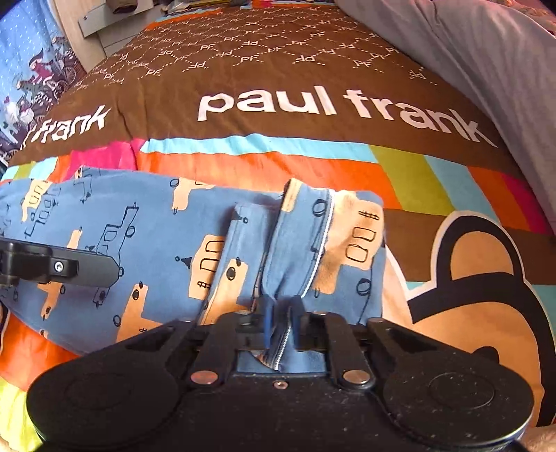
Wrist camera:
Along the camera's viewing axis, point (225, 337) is 8 centimeters out.
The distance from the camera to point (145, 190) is 22 centimeters.
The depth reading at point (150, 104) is 32 centimeters.
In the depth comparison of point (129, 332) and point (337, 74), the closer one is point (129, 332).
